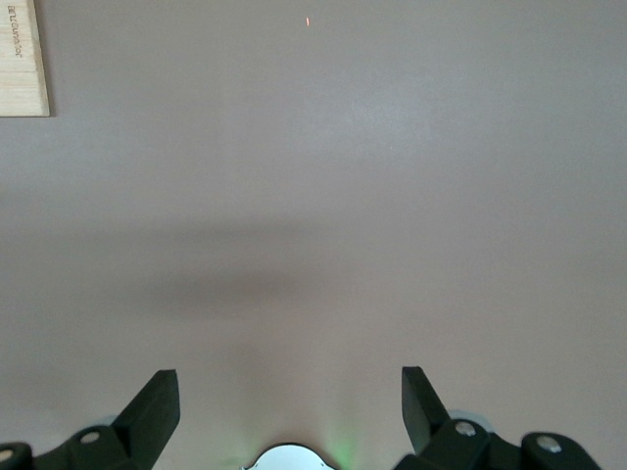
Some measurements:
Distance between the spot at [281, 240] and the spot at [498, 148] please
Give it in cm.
around 38.3 cm
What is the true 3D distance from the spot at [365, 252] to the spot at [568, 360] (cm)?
around 42.3 cm
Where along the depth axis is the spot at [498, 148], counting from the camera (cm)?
around 60.8 cm
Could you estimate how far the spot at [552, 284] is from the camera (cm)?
around 65.1 cm
